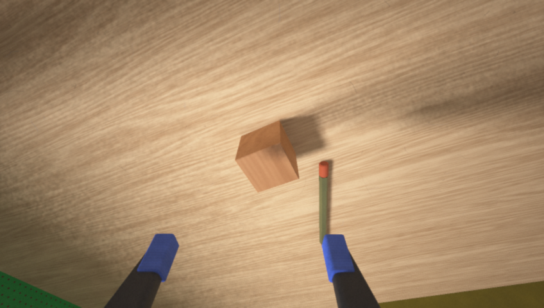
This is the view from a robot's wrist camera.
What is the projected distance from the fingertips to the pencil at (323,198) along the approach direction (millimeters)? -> About 87 millimeters.
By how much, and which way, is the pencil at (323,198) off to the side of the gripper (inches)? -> 2.4 inches right, more or less.
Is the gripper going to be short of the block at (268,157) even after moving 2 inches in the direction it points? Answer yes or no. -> yes
